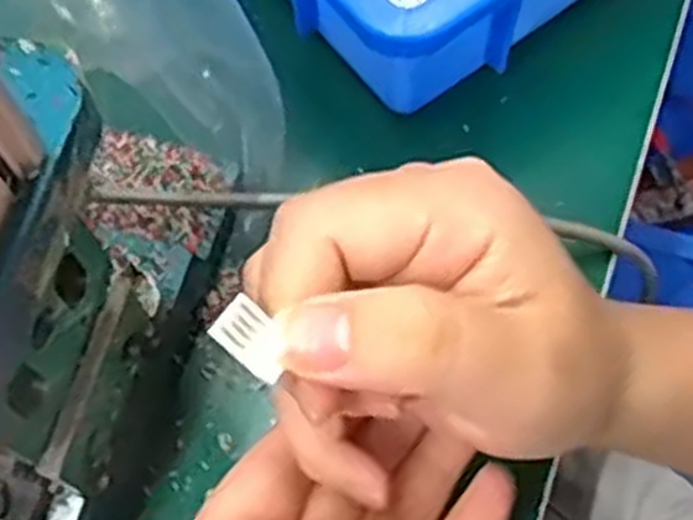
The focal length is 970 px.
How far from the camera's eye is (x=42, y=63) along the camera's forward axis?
205mm

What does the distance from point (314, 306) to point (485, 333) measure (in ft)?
0.122

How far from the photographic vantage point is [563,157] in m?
0.395

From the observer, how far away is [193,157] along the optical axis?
14.65 inches

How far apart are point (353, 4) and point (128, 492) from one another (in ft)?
0.605

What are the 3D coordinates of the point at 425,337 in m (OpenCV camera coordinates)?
(0.016, 0.016, 0.203)

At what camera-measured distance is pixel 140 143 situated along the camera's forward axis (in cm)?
37.6

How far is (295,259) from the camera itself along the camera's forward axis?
0.215 meters

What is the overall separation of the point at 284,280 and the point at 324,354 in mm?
20

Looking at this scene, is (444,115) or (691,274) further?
(691,274)

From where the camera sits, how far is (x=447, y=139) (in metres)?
0.397

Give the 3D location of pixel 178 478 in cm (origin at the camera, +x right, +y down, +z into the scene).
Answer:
(-6.0, 7.8, 34.5)

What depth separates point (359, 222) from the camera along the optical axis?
0.216 metres

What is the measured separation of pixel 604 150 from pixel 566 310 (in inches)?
7.14

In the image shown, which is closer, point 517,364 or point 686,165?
point 517,364

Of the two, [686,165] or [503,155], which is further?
[686,165]

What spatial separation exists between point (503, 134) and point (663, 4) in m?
0.095

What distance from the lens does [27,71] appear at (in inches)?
8.06

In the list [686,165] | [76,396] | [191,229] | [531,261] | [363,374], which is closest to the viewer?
[363,374]

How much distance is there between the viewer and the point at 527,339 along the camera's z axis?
21.8 centimetres

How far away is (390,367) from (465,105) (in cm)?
21.7

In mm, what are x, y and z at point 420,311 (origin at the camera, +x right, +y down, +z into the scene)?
(16, 11, 205)

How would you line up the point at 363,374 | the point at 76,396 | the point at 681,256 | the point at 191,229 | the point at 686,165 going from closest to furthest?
the point at 363,374 → the point at 76,396 → the point at 191,229 → the point at 681,256 → the point at 686,165
